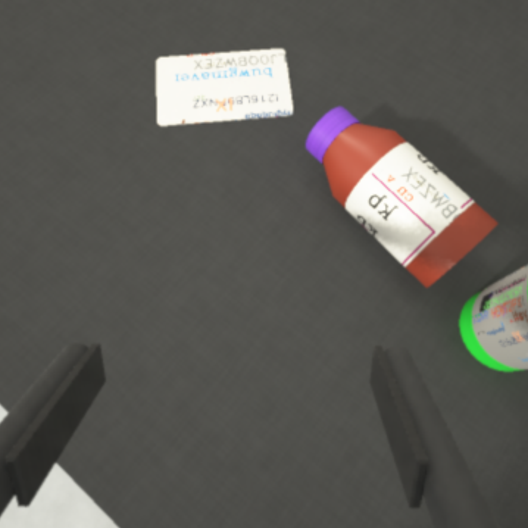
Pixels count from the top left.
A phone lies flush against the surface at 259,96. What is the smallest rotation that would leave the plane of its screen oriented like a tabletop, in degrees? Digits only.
0
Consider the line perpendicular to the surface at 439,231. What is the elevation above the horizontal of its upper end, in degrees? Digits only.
63
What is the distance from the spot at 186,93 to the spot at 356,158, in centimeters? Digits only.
13.1
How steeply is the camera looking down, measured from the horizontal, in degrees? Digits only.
72
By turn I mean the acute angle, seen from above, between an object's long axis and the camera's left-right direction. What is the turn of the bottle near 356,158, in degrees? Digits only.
50
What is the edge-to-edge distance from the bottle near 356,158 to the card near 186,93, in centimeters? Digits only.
3.4
